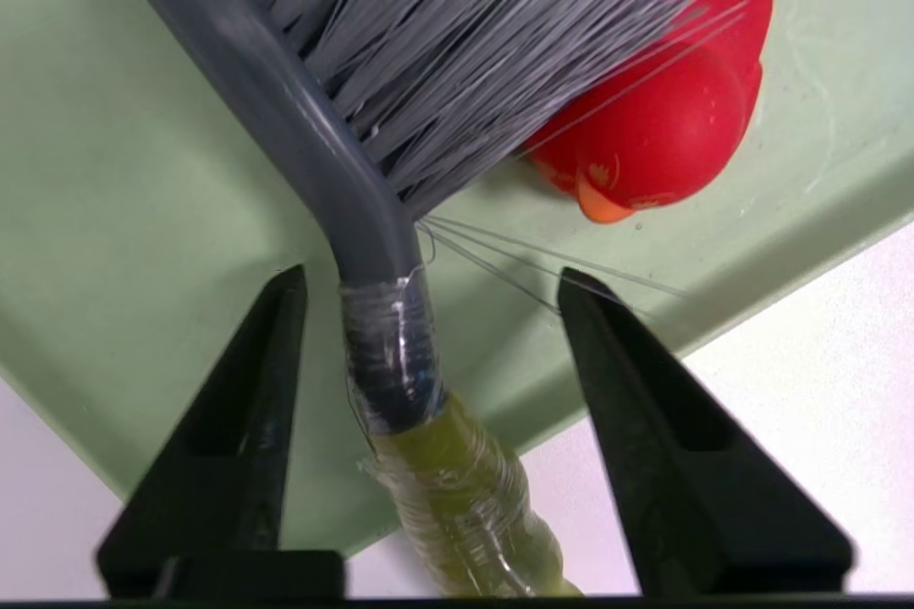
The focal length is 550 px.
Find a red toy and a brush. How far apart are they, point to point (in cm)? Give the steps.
Red toy: pixel (650, 132), depth ≈ 9.4 cm
Brush: pixel (387, 94), depth ≈ 9.6 cm
Gap across the image ≈ 4.6 cm
Depth gap = 9.6 - 9.4 = 0.2 cm
Total distance = √(gap across the image² + depth gap²) = √(4.6² + 0.2²) = 4.6 cm
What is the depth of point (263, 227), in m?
0.13
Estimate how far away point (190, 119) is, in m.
0.12
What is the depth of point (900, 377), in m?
0.14
